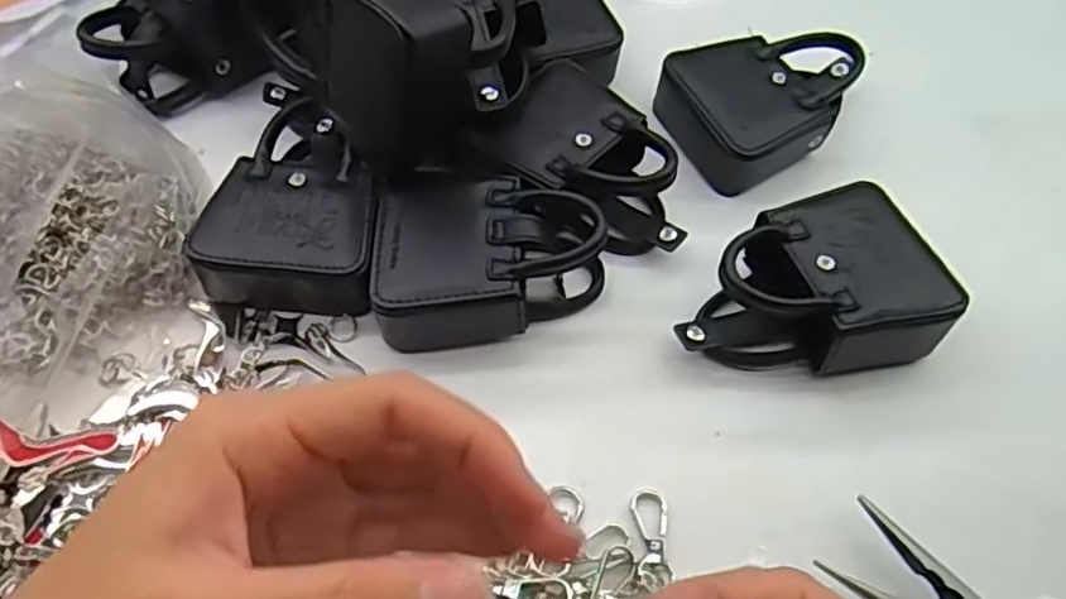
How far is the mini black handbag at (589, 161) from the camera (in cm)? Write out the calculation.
Edge pixels: (518, 101), (687, 235)
True span ~ 10.3 cm
Span in pixels = sqrt((687 - 518)**2 + (235 - 101)**2) = 216 px
Focal length ~ 760 px
Depth = focal length * true span / span in pixels = 760 * 10.3 / 216 = 36.2 cm
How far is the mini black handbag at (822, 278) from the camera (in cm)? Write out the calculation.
Edge pixels: (674, 326), (953, 326)
True span ~ 12.0 cm
Span in pixels = 953 - 674 = 279 px
Depth = focal length * true span / span in pixels = 760 * 12.0 / 279 = 32.7 cm
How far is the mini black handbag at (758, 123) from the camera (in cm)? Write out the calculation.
Edge pixels: (659, 77), (859, 77)
True span ~ 10.4 cm
Span in pixels = 859 - 659 = 200 px
Depth = focal length * true span / span in pixels = 760 * 10.4 / 200 = 39.5 cm
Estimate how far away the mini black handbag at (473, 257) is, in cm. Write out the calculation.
Edge pixels: (371, 263), (602, 263)
True span ~ 10.1 cm
Span in pixels = 602 - 371 = 231 px
Depth = focal length * true span / span in pixels = 760 * 10.1 / 231 = 33.2 cm
